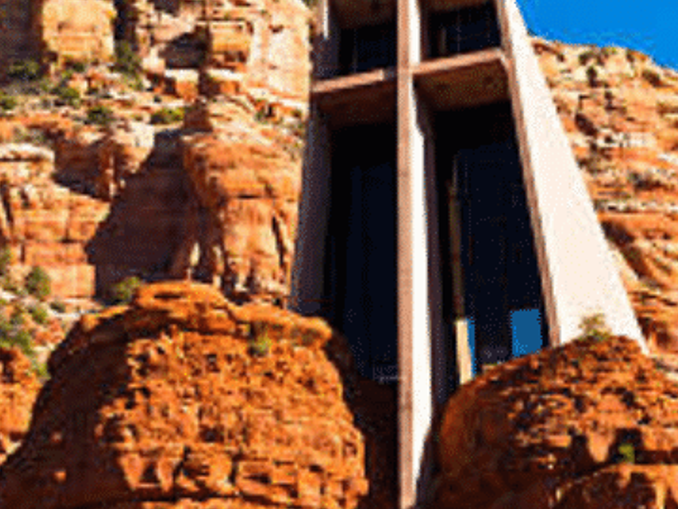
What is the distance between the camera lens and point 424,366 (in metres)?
60.8

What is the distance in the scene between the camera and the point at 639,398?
52.8 meters

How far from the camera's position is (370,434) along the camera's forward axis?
5778 cm

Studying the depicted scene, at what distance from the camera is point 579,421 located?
52474 mm

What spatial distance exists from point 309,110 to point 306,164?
1564 mm

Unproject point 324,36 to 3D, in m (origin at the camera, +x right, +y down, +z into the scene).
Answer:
(-0.40, -5.99, 69.20)

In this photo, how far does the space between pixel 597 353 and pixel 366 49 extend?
1830cm

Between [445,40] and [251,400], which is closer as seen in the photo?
[251,400]

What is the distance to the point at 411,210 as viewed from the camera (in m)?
64.2

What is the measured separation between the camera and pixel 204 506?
2065 inches

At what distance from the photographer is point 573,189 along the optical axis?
237 feet

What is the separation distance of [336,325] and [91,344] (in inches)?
435

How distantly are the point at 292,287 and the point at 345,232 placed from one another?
2.25 meters

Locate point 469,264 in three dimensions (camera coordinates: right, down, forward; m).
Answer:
(3.41, 0.28, 65.91)

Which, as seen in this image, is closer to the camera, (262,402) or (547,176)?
(262,402)

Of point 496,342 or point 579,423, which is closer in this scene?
point 579,423

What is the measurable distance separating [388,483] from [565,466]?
5824mm

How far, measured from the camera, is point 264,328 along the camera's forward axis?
57625 millimetres

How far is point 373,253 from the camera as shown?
2671 inches

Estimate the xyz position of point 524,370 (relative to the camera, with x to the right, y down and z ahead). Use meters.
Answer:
(4.08, 2.56, 55.54)

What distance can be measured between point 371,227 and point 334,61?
495 cm
